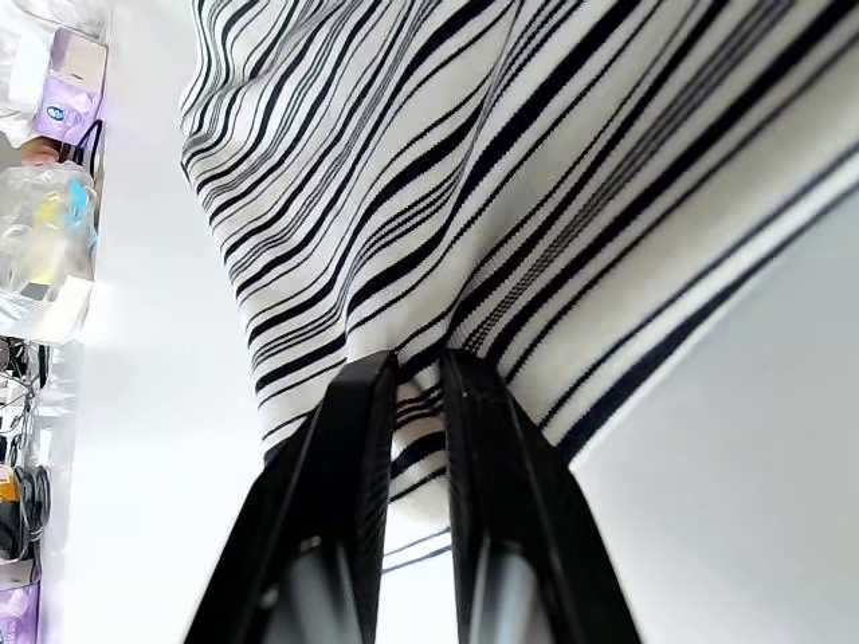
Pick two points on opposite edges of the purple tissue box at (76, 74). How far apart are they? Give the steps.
Real size ≈ 15.3 cm
Endpoints: (61, 140), (85, 38)
Size in pixels = √((85 − 61)² + (140 − 38)²) = 105 px
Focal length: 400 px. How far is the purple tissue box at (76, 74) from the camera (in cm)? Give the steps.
Distance from the camera = focal length × real size / size in pixels = 400 × 15.3 / 105 = 58.3 cm
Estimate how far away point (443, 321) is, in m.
0.098
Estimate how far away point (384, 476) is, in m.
0.074
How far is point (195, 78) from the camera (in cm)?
24.4
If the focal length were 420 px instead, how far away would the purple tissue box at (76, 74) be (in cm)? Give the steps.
Distance from the camera = focal length × real size / size in pixels = 420 × 15.3 / 105 = 61.2 cm
